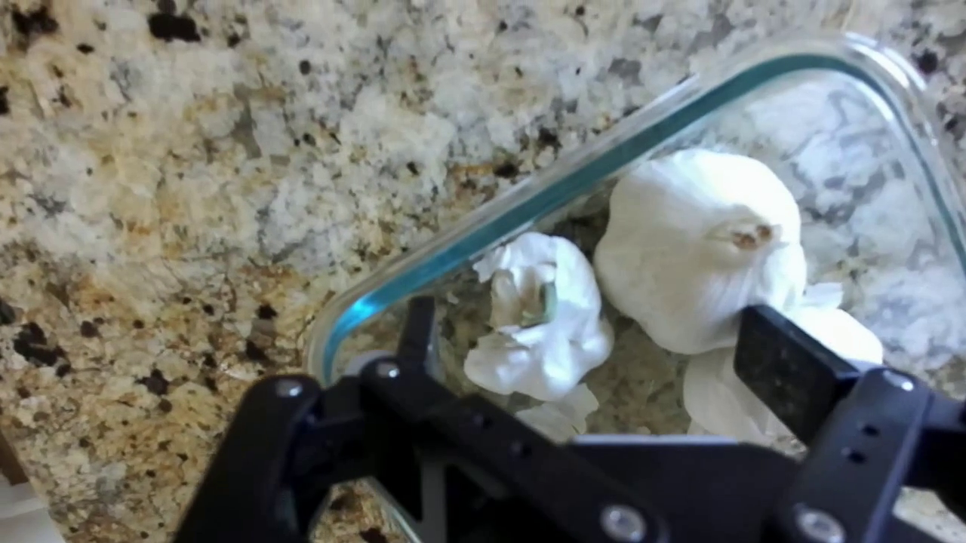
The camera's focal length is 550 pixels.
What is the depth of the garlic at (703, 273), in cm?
16.0
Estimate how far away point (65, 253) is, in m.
0.211
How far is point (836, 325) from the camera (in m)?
0.162
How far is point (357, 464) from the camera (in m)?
0.115
